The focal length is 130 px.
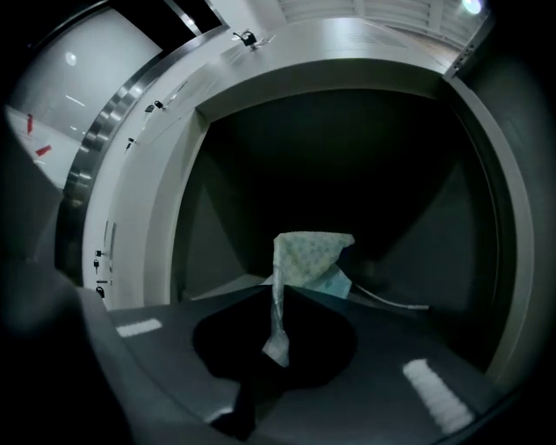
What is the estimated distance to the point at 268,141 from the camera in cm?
15.3

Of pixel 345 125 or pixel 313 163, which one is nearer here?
pixel 345 125

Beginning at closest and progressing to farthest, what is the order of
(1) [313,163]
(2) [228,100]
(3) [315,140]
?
(2) [228,100]
(3) [315,140]
(1) [313,163]

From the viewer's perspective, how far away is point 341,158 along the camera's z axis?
0.16 metres

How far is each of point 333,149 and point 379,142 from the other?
5.8cm

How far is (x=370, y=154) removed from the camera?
0.14 meters

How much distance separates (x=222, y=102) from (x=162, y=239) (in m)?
0.14

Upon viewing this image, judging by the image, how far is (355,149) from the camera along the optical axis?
141 millimetres

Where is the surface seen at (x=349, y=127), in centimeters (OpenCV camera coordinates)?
(7.8, -10.3, 11.6)

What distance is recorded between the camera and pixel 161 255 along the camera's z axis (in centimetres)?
9.2

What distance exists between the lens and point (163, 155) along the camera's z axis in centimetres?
10.1

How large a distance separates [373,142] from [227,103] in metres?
0.17

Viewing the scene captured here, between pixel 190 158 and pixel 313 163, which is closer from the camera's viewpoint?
pixel 190 158

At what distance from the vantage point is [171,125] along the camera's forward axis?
0.401 ft

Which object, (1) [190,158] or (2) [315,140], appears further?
(2) [315,140]

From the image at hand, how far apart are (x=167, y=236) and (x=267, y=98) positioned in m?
0.15

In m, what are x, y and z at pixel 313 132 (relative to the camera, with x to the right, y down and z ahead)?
(0.040, -0.104, 0.133)

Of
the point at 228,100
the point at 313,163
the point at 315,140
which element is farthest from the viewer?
the point at 313,163

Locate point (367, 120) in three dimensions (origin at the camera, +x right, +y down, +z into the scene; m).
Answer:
(0.093, -0.105, 0.101)

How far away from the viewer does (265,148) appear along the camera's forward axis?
0.539 feet

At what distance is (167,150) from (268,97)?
0.11 metres

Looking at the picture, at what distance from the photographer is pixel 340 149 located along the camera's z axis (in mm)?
147

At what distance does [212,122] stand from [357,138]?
17.1cm
